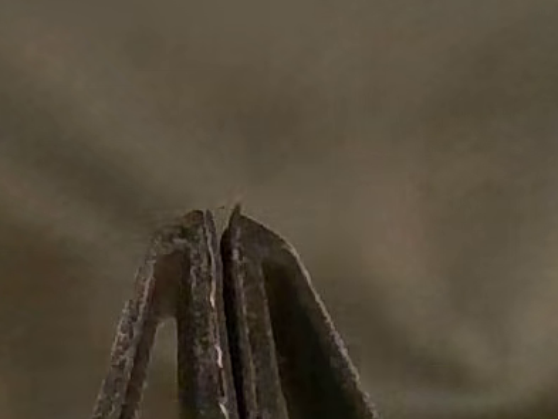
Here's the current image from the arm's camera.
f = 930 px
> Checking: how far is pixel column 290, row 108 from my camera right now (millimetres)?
That's 234 millimetres.
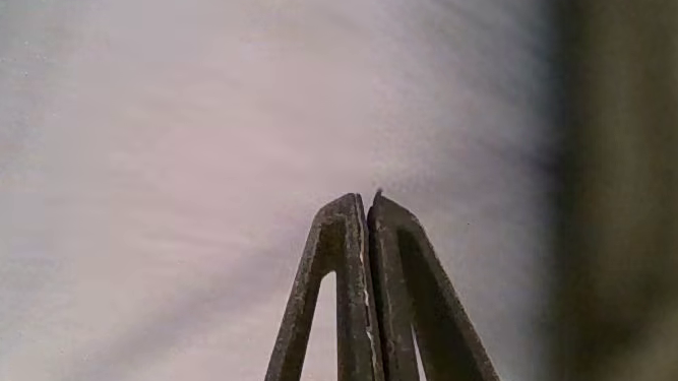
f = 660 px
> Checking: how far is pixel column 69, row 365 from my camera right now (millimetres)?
That's 255 millimetres.
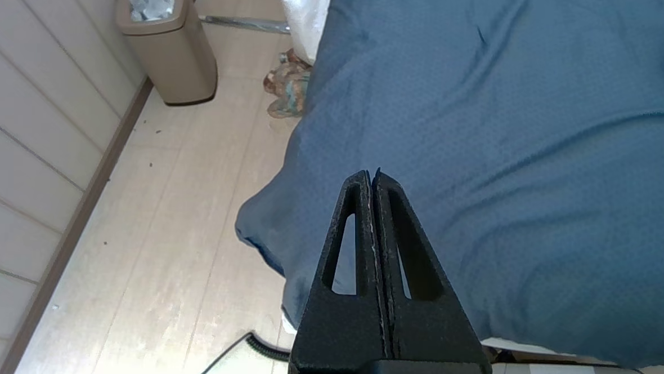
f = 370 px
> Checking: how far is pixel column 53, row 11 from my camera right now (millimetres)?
That's 998 millimetres.
